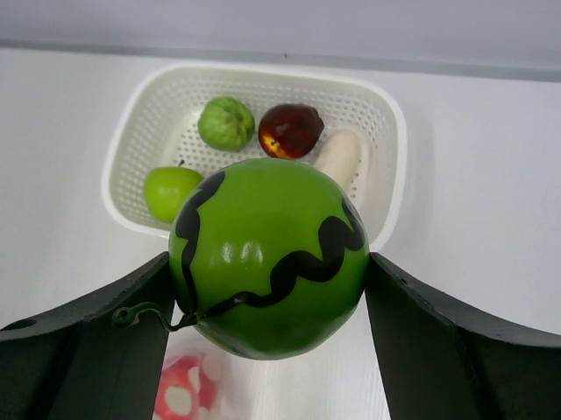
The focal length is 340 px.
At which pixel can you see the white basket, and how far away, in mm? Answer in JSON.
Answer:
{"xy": [386, 118], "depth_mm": 424}

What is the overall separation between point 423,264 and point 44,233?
0.53 meters

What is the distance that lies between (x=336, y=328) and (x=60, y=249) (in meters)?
0.49

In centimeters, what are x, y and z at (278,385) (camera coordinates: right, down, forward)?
(-0.3, 20.7, 41.0)

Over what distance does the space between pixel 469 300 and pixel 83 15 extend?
68.4cm

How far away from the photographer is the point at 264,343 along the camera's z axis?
117 mm

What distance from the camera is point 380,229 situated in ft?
1.23

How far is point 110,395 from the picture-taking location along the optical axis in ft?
0.28

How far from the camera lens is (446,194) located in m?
0.46

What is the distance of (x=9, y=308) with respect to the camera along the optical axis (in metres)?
0.47

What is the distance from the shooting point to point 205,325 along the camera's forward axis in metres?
0.12

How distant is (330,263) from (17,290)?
0.53 metres

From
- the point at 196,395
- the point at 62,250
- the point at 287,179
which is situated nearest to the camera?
the point at 287,179

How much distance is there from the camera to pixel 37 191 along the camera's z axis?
51.7cm

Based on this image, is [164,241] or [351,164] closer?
[351,164]

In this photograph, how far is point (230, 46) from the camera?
0.54m

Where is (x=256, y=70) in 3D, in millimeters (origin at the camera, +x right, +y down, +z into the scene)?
(-31, -185, 443)

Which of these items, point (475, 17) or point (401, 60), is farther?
point (401, 60)
